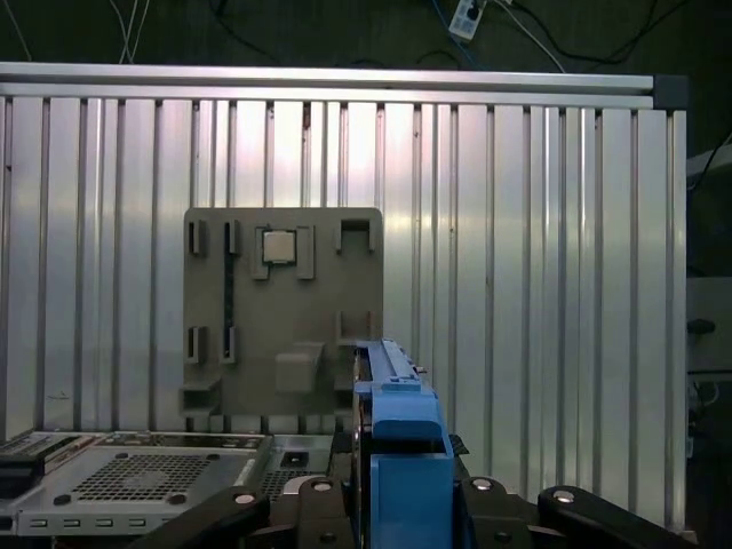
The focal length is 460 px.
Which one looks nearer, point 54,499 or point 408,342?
point 54,499

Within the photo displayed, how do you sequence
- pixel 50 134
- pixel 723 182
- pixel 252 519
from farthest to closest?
pixel 723 182, pixel 50 134, pixel 252 519

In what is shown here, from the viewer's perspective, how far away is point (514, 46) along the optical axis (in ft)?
4.383

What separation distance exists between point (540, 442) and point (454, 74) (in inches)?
16.04

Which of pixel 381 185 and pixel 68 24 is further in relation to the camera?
pixel 68 24

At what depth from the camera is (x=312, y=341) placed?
47.6 cm

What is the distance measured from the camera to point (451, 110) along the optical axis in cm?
49.5

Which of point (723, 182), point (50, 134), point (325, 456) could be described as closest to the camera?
point (325, 456)

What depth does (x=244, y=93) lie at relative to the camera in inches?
19.17

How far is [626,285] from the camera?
48.8 cm

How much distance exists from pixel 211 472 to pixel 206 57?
130.3 cm

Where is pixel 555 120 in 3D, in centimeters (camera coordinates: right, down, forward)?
(20.9, -17.6, 49.2)

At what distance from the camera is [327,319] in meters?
0.476

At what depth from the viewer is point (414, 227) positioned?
1.610 ft

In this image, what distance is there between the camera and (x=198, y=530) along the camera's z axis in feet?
0.301

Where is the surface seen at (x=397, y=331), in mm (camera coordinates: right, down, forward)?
(35, 53, 484)

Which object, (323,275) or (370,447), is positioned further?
(323,275)

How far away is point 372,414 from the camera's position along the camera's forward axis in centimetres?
12.1

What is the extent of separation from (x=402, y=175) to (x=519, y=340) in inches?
8.57

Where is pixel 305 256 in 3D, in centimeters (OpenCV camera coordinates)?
(-6.0, -2.5, 47.0)

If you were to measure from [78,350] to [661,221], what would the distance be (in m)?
0.646

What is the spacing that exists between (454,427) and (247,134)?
15.14 inches

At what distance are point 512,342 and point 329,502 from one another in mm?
421
